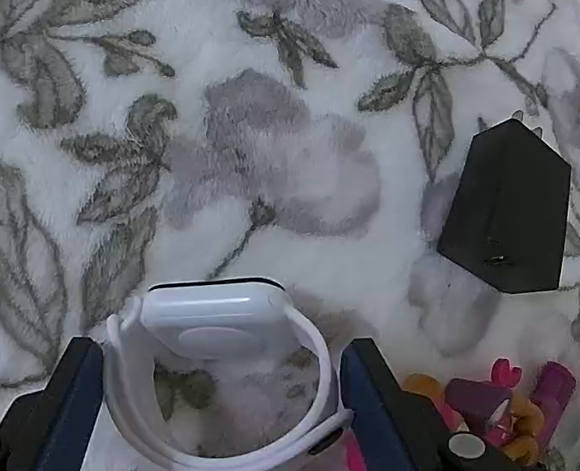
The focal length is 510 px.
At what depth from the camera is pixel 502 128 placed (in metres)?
0.17

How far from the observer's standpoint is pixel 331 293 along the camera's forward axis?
0.16 meters

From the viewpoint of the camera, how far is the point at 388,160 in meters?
0.17

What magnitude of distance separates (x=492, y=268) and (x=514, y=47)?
0.356 ft

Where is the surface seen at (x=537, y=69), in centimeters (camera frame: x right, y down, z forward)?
(12.0, -7.6, 21.2)

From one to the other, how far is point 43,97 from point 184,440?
0.11 m

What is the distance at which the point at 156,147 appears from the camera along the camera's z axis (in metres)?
0.15

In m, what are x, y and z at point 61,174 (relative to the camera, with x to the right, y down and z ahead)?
(-0.066, -0.017, 0.135)

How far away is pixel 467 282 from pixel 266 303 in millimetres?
99

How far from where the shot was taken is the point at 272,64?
6.39 inches

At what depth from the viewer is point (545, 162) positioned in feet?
0.56

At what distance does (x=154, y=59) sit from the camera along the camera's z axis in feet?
0.48

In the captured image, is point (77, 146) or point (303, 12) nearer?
point (77, 146)

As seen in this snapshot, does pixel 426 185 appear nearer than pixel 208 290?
No

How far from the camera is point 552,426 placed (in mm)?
185

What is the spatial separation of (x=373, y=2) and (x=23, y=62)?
12.5 centimetres

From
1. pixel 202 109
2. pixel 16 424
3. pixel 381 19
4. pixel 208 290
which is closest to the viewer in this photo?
pixel 16 424

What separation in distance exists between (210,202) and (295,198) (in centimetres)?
2.8

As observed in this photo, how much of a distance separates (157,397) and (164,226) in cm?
5.1

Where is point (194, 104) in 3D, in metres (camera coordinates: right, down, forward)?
(-0.029, -0.041, 0.151)

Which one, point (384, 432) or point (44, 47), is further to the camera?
point (44, 47)

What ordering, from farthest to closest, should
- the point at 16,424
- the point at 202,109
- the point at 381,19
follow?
1. the point at 381,19
2. the point at 202,109
3. the point at 16,424

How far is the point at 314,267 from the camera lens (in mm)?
161
